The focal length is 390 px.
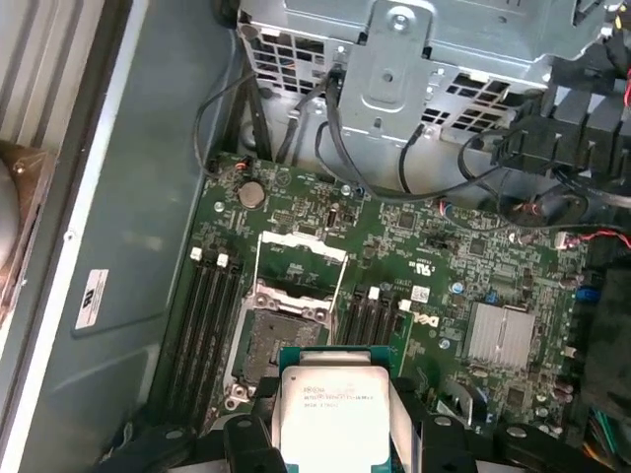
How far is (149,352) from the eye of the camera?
0.286m

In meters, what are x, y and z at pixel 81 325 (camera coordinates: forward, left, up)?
(0.194, 0.116, -0.042)

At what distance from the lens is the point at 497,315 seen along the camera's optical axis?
29.0cm

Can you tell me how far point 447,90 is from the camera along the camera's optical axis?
0.860 feet

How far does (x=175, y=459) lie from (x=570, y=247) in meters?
0.317

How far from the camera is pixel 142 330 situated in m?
0.265

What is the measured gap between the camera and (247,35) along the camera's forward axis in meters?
0.252

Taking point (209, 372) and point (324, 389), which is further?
point (209, 372)

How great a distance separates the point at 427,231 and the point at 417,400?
0.194 m

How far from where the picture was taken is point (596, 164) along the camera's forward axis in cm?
23.3

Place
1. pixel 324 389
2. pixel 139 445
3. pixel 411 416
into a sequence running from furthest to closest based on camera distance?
pixel 324 389 > pixel 411 416 > pixel 139 445

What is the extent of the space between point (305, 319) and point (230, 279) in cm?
6.6

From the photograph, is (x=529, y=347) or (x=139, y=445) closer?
(x=139, y=445)

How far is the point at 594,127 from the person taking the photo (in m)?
0.234

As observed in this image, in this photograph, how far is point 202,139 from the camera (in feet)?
0.959

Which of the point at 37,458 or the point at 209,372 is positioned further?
the point at 209,372

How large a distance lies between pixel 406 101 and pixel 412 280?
0.136m

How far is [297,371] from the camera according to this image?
156 mm

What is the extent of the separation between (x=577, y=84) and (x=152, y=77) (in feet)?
0.795

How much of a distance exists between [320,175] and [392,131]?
0.092 metres

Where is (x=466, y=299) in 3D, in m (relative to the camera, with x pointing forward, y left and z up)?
(0.301, -0.119, -0.045)

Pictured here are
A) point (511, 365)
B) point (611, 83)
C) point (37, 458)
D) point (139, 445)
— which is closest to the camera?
point (139, 445)

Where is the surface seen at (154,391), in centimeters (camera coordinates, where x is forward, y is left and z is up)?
(30.1, 12.3, -11.7)
